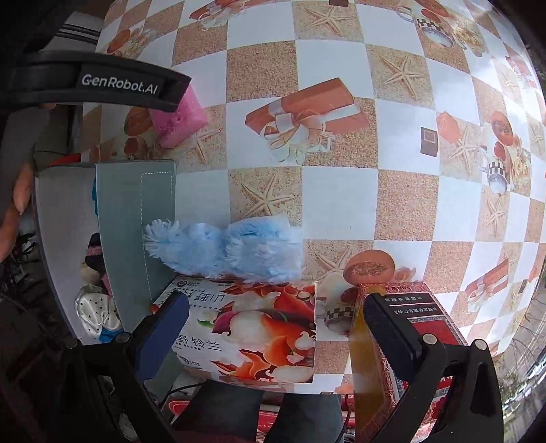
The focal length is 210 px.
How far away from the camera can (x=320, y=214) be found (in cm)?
17.9

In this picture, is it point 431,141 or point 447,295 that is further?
point 447,295

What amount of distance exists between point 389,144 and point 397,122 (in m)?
0.024

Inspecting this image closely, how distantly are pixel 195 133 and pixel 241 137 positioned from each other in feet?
0.156

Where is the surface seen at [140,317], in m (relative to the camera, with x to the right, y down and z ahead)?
(-0.126, 0.079, 0.156)

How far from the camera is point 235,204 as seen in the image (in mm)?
190

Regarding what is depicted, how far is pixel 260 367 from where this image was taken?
160 mm

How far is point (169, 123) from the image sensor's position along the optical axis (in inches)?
6.08

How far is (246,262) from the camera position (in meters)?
0.149

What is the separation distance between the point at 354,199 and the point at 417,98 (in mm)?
119

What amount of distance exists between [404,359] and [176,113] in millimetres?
228

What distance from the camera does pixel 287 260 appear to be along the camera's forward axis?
137 mm

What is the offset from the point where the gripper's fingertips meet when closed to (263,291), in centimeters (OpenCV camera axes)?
(-1.1, 1.6, 5.4)

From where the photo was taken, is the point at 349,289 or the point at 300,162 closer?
the point at 300,162

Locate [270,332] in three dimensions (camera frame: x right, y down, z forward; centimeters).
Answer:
(-0.3, 7.5, 14.7)

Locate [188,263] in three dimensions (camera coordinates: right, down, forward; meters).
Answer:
(-0.072, 0.025, 0.163)

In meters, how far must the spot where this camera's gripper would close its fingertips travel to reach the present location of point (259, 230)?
0.046

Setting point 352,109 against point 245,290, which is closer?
point 352,109

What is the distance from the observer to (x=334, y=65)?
136 mm

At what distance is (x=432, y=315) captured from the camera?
0.420ft

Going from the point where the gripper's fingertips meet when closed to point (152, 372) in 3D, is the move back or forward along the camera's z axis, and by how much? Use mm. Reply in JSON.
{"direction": "back", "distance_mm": 66}

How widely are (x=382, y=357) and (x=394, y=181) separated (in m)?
0.140

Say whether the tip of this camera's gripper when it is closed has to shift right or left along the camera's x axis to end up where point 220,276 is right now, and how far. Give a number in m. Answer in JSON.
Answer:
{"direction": "left", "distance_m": 0.050}

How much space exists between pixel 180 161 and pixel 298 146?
4.57 inches

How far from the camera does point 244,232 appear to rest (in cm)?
15.3
